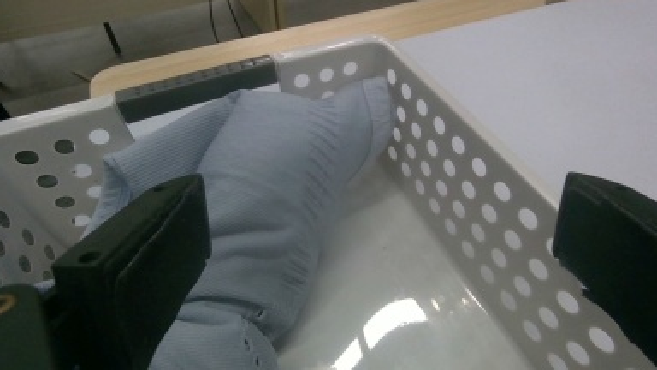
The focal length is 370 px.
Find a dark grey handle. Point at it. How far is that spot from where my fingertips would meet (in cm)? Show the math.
Where the fingertips would meet: at (374, 189), depth ≈ 11.4 cm
Dark grey handle: at (146, 100), depth ≈ 17.6 cm
Forward = object depth - fingertip depth = 17.6 - 11.4 = 6.2 cm
Right of the fingertips ≈ -10.3 cm
Down from the fingertips ≈ -3.8 cm
Distance = √(forward² + right² + down²) = √(6.2² + (-10.3)² + (-3.8)²) = 12.6 cm
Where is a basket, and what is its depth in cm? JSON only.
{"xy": [447, 293], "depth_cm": 19.5}
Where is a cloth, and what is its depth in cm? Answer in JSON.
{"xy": [278, 148], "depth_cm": 16.2}
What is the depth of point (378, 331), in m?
0.183
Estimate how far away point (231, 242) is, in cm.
14.4
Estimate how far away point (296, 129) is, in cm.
17.0
